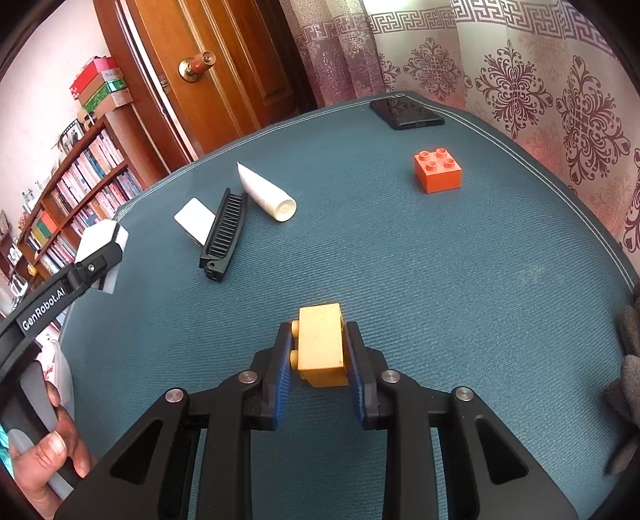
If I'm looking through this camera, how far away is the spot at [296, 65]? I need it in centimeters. around 69 cm
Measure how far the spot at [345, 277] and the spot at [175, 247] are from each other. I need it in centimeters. around 20 cm
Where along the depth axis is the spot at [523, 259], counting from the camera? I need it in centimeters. around 12 cm
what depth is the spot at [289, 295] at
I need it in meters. around 0.16 m
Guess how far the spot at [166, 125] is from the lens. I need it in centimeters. around 87 cm
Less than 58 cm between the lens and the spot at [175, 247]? yes
